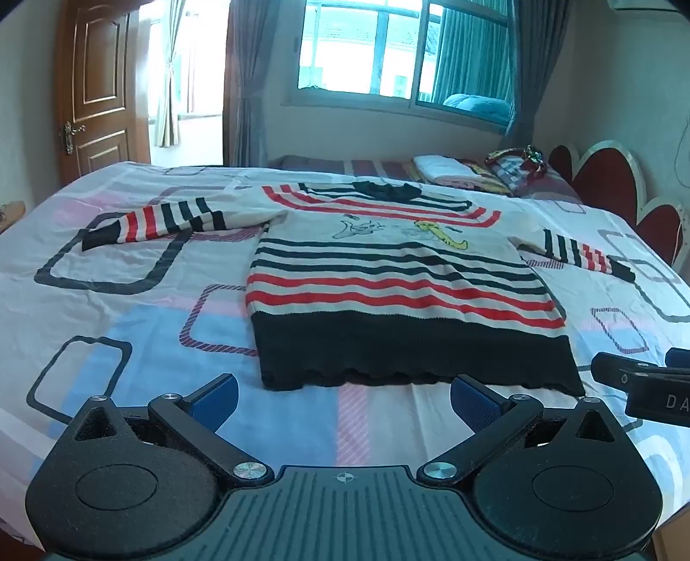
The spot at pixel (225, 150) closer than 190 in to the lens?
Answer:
Yep.
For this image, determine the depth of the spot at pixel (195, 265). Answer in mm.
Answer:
About 447 mm.
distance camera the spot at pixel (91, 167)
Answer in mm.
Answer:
About 1502 mm.
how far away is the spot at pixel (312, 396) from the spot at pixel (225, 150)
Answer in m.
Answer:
About 2.201 m.
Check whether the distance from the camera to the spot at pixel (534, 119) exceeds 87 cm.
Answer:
Yep.
